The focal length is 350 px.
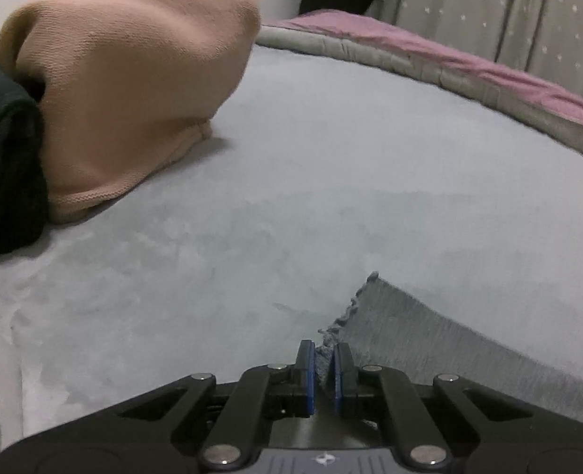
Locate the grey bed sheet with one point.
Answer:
(416, 187)

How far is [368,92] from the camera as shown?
59.0 cm

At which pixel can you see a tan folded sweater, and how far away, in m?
(133, 83), 0.235 m

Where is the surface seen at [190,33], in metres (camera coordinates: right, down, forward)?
(-0.087, -0.170, 0.250)

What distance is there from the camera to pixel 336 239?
24.8cm

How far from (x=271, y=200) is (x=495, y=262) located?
186 millimetres

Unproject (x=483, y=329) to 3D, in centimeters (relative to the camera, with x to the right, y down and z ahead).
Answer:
(12.0, 5.7, 19.1)

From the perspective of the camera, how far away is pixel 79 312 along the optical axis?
17.7 cm

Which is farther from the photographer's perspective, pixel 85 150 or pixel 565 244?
pixel 565 244

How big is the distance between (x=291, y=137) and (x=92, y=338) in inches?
11.61

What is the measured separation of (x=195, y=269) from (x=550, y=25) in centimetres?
227.9

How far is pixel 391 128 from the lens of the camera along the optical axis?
44.5cm

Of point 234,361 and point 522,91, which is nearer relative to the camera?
point 234,361

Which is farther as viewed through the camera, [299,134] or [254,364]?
[299,134]

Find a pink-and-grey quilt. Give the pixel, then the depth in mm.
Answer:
(486,78), 672 mm

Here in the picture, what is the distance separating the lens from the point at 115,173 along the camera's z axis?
10.42 inches

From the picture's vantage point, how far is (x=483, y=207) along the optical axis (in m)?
0.313

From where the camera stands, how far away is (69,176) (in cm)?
23.2

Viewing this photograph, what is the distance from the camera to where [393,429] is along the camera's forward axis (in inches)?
2.57

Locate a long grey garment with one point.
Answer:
(420,342)

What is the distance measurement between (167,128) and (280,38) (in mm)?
754
